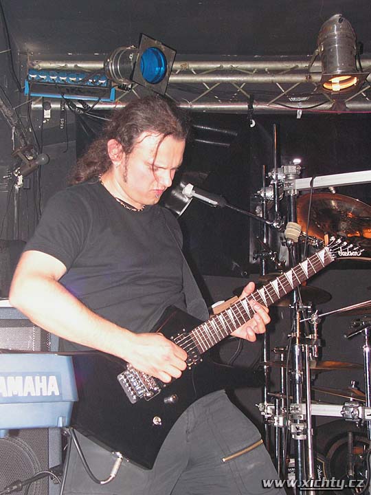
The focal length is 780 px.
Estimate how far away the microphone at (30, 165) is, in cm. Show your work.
Edges: (13, 175), (48, 155)
Actual span parallel to the image plane ≈ 18.1 cm
Span in pixels = sqrt((48 - 13)^2 + (175 - 155)^2) = 40 px
Distance = focal length * actual span / span in pixels = 780 * 18.1 / 40 = 353.0 cm
